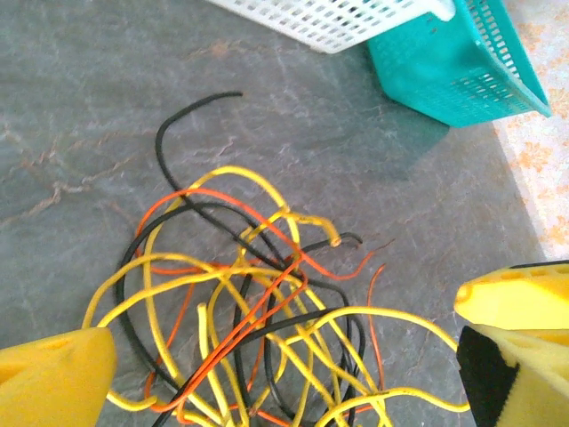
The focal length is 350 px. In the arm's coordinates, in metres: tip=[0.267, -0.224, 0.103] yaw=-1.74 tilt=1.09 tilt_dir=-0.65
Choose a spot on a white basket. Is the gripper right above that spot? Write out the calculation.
White basket: at (331, 26)
Spot straight below the gripper: (169, 359)
Offset right in the picture ≈ 0.088 m
Offset up in the picture ≈ 0.251 m
Picture right, in the arm's axes = (cos(yaw), sin(yaw)) = (cos(-1.74), sin(-1.74)) = (-0.168, -0.986)
Picture up, in the arm's axes = (-sin(yaw), cos(yaw)) = (0.986, -0.168)
Move = offset right · picture right + offset up · picture up = 0.088 · (-0.168, -0.986) + 0.251 · (0.986, -0.168) = (0.233, -0.129) m
Goal = tip + move = (0.267, -0.224) + (0.233, -0.129) = (0.500, -0.353) m
Distance to move = √(0.233² + (-0.129)²) = 0.266 m
Lined up (within 0.02 m)? 0.266 ≥ 0.02, so no
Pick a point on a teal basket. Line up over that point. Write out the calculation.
Teal basket: at (460, 70)
Spot straight below the gripper: (169, 359)
Offset right in the picture ≈ 0.208 m
Offset up in the picture ≈ 0.244 m
Picture right, in the arm's axes = (cos(yaw), sin(yaw)) = (cos(-1.74), sin(-1.74)) = (-0.168, -0.986)
Picture up, in the arm's axes = (-sin(yaw), cos(yaw)) = (0.986, -0.168)
Move = offset right · picture right + offset up · picture up = 0.208 · (-0.168, -0.986) + 0.244 · (0.986, -0.168) = (0.206, -0.246) m
Goal = tip + move = (0.267, -0.224) + (0.206, -0.246) = (0.473, -0.470) m
Distance to move = √(0.206² + (-0.246)²) = 0.321 m
Already lined up (within 0.02 m)? 0.321 ≥ 0.02, so no
